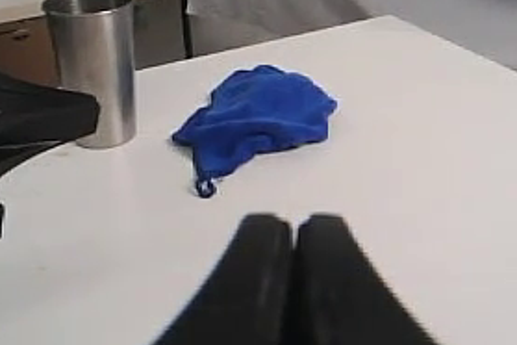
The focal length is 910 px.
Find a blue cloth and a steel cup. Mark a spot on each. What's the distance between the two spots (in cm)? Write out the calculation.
Blue cloth: at (256, 117), depth ≈ 88.4 cm
Steel cup: at (93, 63), depth ≈ 84.8 cm
Offset across the image ≈ 15.9 cm
Depth offset = 88.4 - 84.8 = 3.6 cm
Total distance = √(offset across the image² + depth offset²) = √(15.9² + 3.6²) = 16.3 cm
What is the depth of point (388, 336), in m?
0.08
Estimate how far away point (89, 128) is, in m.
0.54
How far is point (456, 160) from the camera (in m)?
0.87
